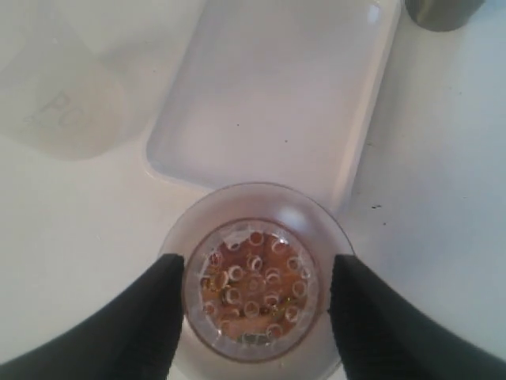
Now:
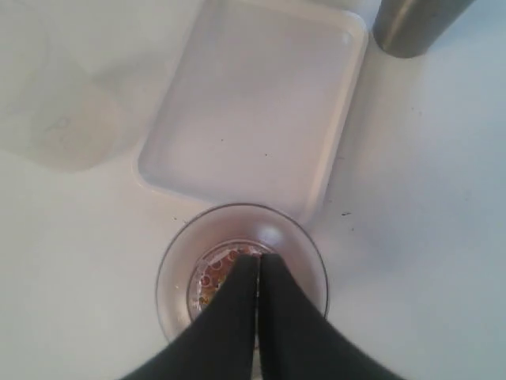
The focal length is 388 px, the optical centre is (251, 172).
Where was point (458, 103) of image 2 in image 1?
[504, 80]
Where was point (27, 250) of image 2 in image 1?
[28, 245]
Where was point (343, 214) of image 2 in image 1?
[374, 205]
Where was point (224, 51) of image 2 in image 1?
[240, 28]
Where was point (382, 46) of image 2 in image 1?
[416, 18]
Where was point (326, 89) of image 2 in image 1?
[353, 67]
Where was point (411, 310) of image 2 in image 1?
[454, 314]
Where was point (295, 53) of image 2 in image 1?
[317, 28]
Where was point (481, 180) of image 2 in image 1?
out of view
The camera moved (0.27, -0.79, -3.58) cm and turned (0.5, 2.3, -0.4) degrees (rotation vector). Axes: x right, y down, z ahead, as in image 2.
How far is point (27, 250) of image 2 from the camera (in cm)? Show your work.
Match in image 1: (28, 245)
Lens distortion: small
Without the rotation = (28, 245) rotated by (-0.5, -2.3, 0.4) degrees = (6, 249)
Disparity in x = 6 − 27 = -21 px
Pixels from centre = 6 − 251 = -245 px
Depth = (focal length × move right − pixels from centre × move ahead) ÷ disparity = (388 × 0.27 − (-245) × (-3.58)) ÷ (-21) = (104.76 − 877.1) ÷ (-21) = -772.34 ÷ (-21) = 36.8 cm
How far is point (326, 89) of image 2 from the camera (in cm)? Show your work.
Match in image 1: (353, 67)
Lens distortion: small
Without the rotation = (353, 67) rotated by (-0.5, -2.3, 0.4) degrees = (337, 72)
Disparity in y = 72 − 89 = -17 px
Pixels from centre = 72 − 172 = -100 px
Depth = (focal length × move down − pixels from centre × move ahead) ÷ disparity = (388 × (-0.79) − (-100) × (-3.58)) ÷ (-17) = (-306.52 − 358) ÷ (-17) = -664.52 ÷ (-17) = 39.1 cm
